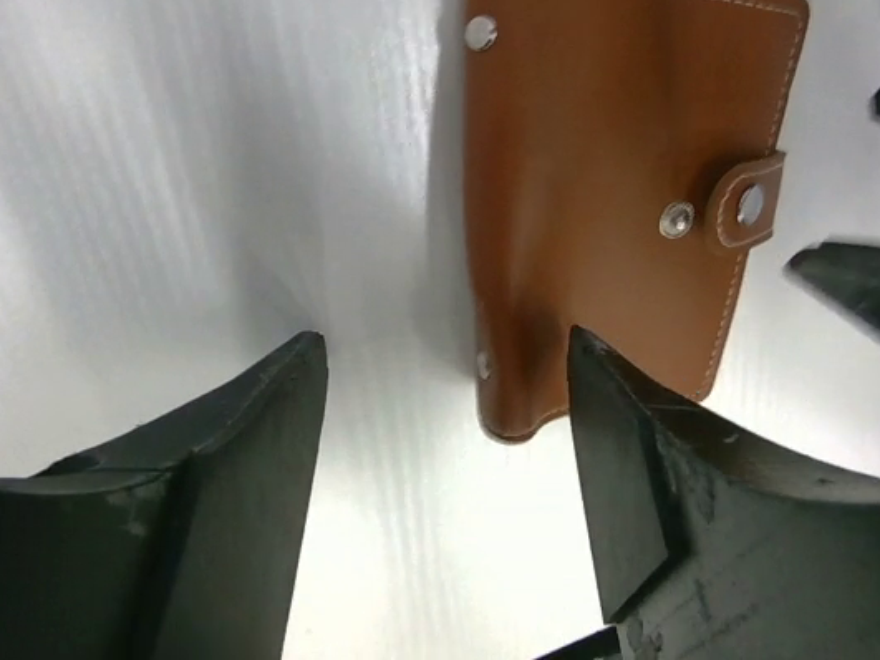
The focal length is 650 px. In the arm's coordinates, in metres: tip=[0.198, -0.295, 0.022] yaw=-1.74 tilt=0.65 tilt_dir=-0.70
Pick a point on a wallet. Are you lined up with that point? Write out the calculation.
Wallet: pixel (627, 87)
Spot straight below the gripper: (427, 326)
Offset right in the picture: about 0.043 m
Offset up in the picture: about 0.057 m
Picture right, in the arm's axes = (cos(yaw), sin(yaw)) = (cos(-1.74), sin(-1.74)) = (-0.168, -0.986)
Picture up, in the arm's axes = (-sin(yaw), cos(yaw)) = (0.986, -0.168)
Move = offset right * picture right + offset up * picture up = 0.043 * (-0.168, -0.986) + 0.057 * (0.986, -0.168) = (0.049, -0.052) m
Target = tip + move = (0.198, -0.295) + (0.049, -0.052) = (0.247, -0.347) m
Distance to move = sqrt(0.049^2 + (-0.052)^2) = 0.071 m
Lined up (within 0.02 m)? 0.071 >= 0.02, so no
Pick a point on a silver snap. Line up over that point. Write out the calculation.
Silver snap: pixel (481, 33)
Spot straight below the gripper: (427, 326)
Offset right in the picture: about 0.009 m
Offset up in the picture: about 0.068 m
Picture right, in the arm's axes = (cos(yaw), sin(yaw)) = (cos(-1.74), sin(-1.74)) = (-0.168, -0.986)
Picture up, in the arm's axes = (-sin(yaw), cos(yaw)) = (0.986, -0.168)
Move = offset right * picture right + offset up * picture up = 0.009 * (-0.168, -0.986) + 0.068 * (0.986, -0.168) = (0.066, -0.020) m
Target = tip + move = (0.198, -0.295) + (0.066, -0.020) = (0.264, -0.315) m
Distance to move = sqrt(0.066^2 + (-0.020)^2) = 0.069 m
Already lined up (within 0.02 m)? 0.069 >= 0.02, so no
